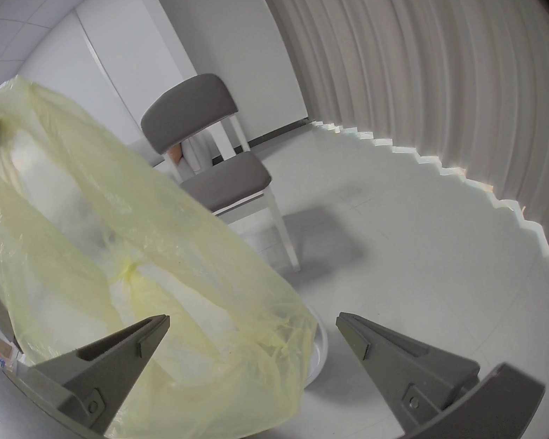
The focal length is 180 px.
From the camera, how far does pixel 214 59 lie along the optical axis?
157.4 cm

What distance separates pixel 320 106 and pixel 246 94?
87.2cm

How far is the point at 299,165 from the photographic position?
1.482m

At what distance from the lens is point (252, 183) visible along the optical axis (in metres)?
0.473

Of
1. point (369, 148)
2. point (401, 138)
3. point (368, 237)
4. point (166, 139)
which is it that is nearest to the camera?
point (166, 139)

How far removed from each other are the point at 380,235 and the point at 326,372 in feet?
1.875

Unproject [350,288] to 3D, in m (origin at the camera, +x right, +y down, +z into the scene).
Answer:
(0.278, 0.245, 0.615)

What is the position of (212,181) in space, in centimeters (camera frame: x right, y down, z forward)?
(-21.3, -13.4, 59.6)

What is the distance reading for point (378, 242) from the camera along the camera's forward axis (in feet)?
2.347

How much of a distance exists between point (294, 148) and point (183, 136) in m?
1.366

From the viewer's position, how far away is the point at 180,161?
1452 mm

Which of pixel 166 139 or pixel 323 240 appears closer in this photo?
pixel 166 139

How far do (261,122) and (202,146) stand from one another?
97.7 cm

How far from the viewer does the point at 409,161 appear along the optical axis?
1055 millimetres

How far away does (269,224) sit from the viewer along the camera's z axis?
1.033 m

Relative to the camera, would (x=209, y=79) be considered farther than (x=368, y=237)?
No

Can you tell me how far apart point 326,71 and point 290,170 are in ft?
3.593

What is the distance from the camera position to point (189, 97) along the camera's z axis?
0.577 m

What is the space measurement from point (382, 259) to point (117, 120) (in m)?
2.822

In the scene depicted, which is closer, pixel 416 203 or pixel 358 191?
pixel 416 203

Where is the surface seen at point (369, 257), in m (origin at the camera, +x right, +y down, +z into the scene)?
(0.381, 0.145, 0.682)

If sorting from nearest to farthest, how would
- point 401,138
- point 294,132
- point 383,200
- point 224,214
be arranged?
point 224,214 < point 383,200 < point 401,138 < point 294,132

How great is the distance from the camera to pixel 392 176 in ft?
3.271
